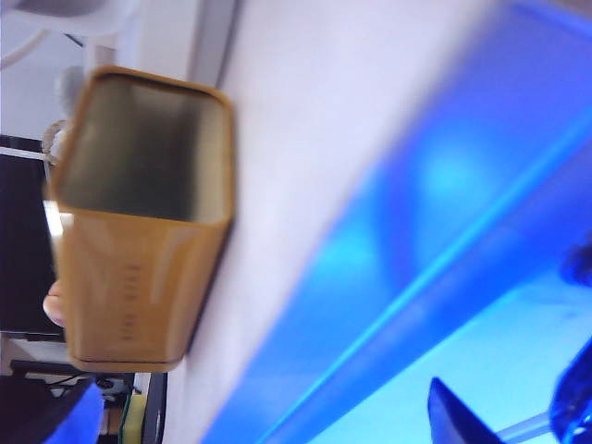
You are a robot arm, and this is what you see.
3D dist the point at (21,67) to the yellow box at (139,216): 716 millimeters.
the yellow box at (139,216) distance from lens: 140 millimeters.
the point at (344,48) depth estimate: 78 millimeters.
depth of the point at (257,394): 126 millimeters.
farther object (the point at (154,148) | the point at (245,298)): The point at (154,148).
